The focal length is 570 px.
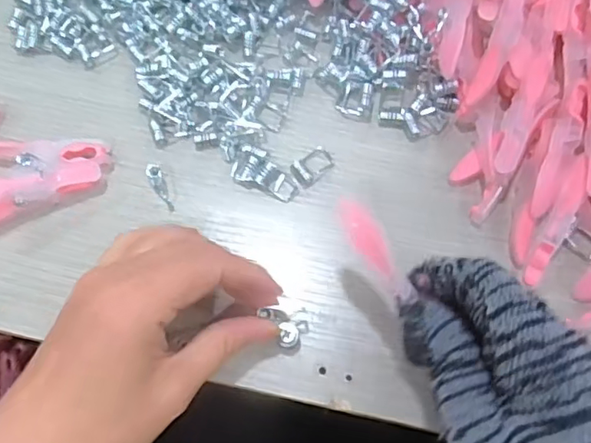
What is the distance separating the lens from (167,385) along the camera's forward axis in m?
0.238

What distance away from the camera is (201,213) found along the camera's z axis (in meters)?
0.314

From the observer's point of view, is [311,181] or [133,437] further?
[311,181]

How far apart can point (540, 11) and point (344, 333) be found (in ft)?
0.710

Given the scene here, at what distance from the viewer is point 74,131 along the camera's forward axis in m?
0.330

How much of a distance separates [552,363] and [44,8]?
341mm

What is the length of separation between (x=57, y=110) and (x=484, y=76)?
247 millimetres

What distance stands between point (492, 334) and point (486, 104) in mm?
149

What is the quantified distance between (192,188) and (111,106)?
0.238ft

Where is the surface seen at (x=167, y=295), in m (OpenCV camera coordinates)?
(-0.050, 0.029, 0.227)

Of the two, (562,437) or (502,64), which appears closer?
(562,437)

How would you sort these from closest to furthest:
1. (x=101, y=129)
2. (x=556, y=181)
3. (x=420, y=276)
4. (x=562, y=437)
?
(x=562, y=437) < (x=420, y=276) < (x=556, y=181) < (x=101, y=129)

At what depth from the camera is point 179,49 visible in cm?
34.4

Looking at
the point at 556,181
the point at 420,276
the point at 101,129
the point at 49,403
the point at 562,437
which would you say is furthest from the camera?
the point at 101,129

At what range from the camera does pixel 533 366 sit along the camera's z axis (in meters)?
0.208

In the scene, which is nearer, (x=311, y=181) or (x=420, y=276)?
(x=420, y=276)

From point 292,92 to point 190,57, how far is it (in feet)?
0.213

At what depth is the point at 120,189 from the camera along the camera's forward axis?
12.59 inches

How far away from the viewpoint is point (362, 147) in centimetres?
32.7

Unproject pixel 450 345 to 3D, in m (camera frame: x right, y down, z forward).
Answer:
(0.063, 0.050, 0.233)

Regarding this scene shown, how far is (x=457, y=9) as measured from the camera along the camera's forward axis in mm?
322

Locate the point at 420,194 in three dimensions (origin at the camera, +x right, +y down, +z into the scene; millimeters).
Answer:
(69, -15, 318)

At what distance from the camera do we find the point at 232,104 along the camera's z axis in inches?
13.00
